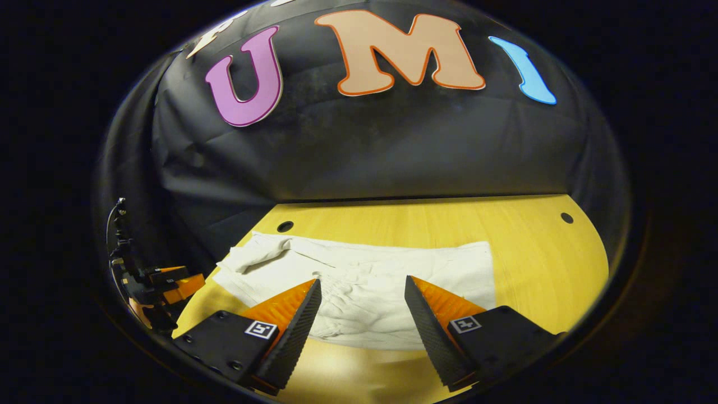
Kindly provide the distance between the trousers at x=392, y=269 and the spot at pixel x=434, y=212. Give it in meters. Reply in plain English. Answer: The direct distance between the trousers at x=392, y=269 and the spot at pixel x=434, y=212 works out to 0.250 meters.
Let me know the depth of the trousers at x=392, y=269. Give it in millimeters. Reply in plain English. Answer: Relative to the camera, the trousers at x=392, y=269 sits at a depth of 300 millimeters.
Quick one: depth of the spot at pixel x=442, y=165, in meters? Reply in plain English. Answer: The z-distance from the camera to the spot at pixel x=442, y=165 is 0.416 meters.
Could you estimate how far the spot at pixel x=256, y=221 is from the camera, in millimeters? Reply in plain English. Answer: Seen from the camera, the spot at pixel x=256, y=221 lies at a depth of 697 millimeters.
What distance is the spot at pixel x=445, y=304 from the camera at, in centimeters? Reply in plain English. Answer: The distance from the camera to the spot at pixel x=445, y=304 is 9.2 centimeters.
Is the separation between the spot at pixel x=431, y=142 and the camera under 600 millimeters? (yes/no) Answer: Yes.
